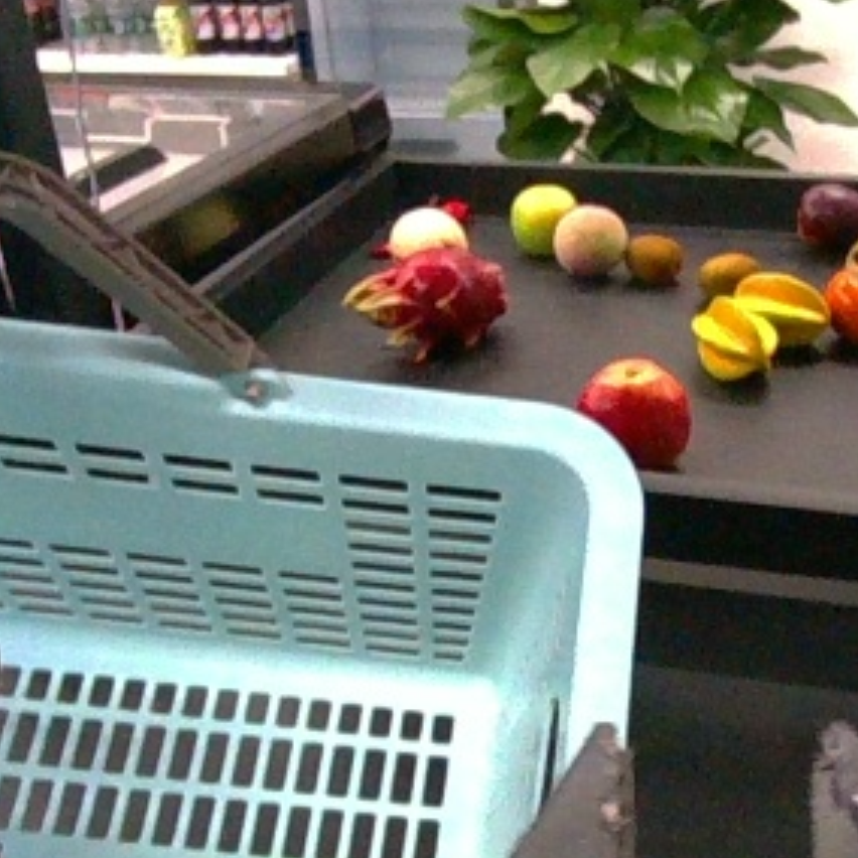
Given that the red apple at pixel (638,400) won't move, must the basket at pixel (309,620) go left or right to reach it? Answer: Right.
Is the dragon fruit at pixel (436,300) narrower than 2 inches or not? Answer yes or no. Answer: No.
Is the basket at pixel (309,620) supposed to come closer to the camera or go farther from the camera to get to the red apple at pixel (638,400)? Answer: Farther.
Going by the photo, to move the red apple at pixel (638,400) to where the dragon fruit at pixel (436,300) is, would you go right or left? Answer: Left.
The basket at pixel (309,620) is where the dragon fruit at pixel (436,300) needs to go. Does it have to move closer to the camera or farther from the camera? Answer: Closer.
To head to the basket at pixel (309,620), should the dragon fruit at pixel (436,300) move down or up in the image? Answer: Down.
